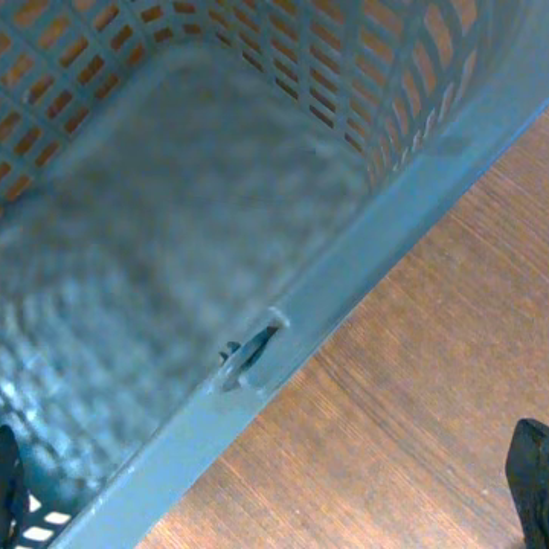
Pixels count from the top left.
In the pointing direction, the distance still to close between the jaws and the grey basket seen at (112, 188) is 33 centimetres.
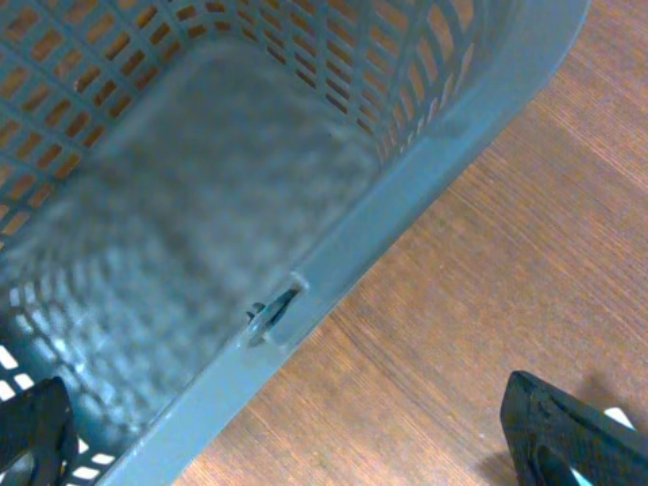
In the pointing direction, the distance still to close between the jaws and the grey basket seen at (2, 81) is 24 centimetres.
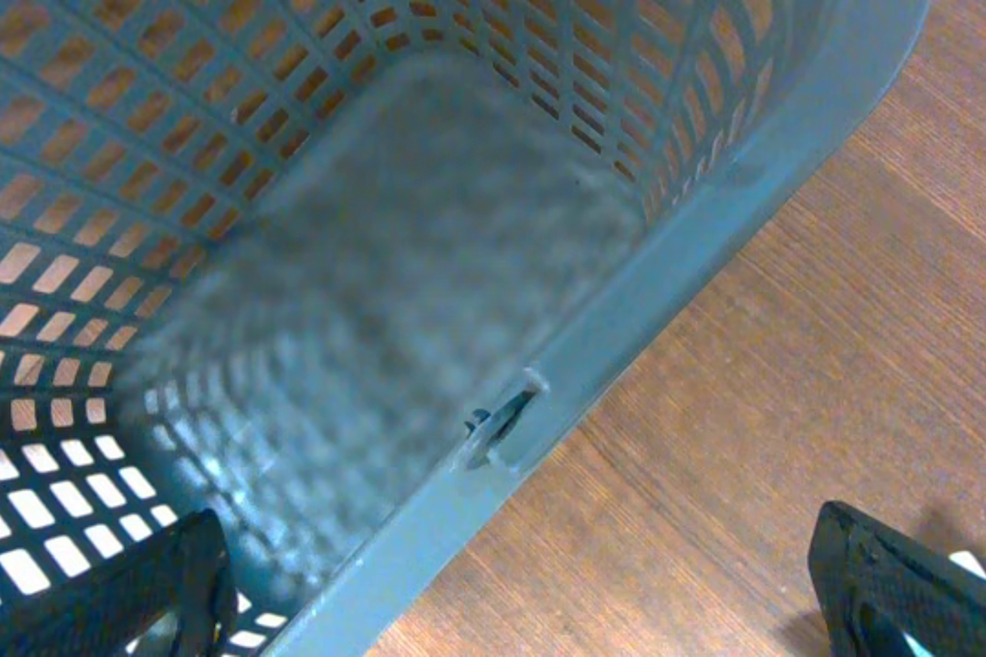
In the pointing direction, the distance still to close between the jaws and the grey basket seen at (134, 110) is 24 centimetres.
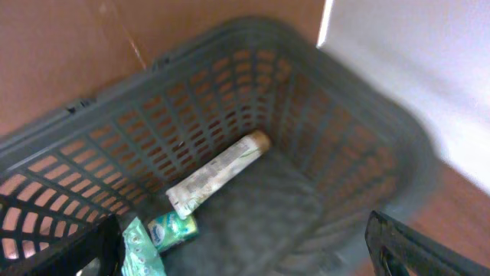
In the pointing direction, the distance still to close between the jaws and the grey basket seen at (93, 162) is 22 centimetres.
